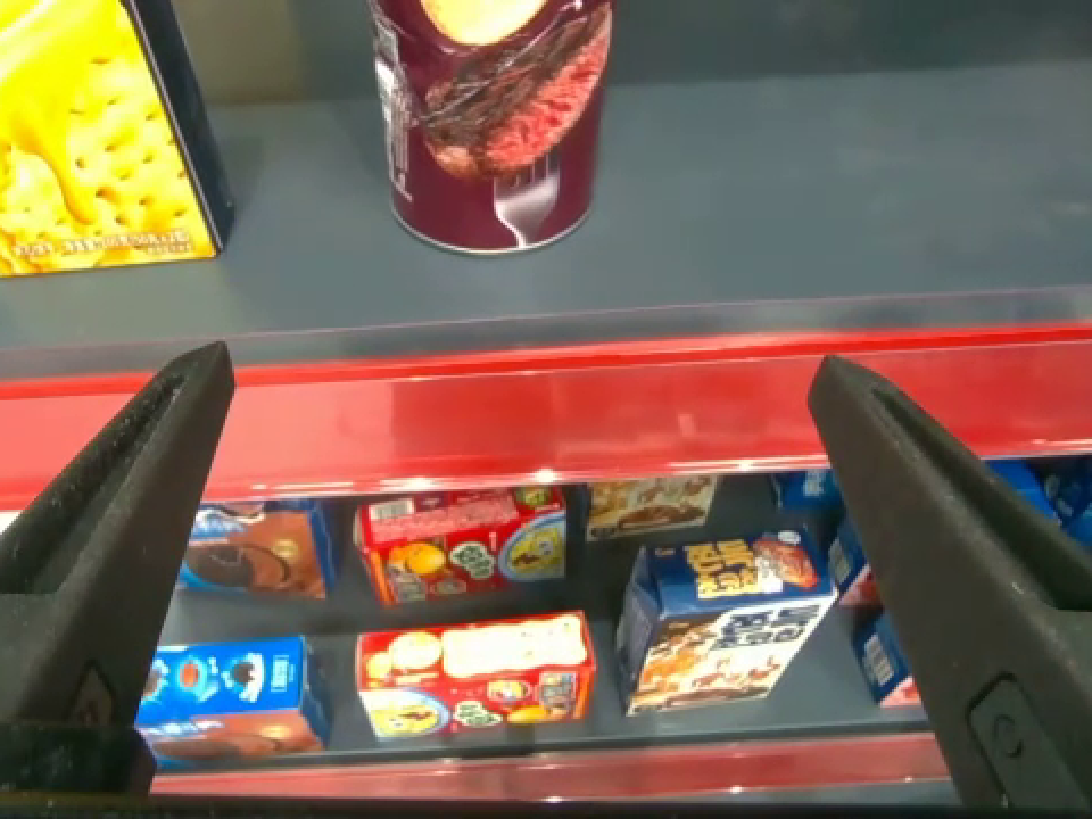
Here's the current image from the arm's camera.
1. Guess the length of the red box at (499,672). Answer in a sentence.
The real-world length of the red box at (499,672) comes to approximately 14.6 cm.
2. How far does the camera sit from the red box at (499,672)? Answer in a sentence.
The distance from the camera to the red box at (499,672) is 45.4 cm.
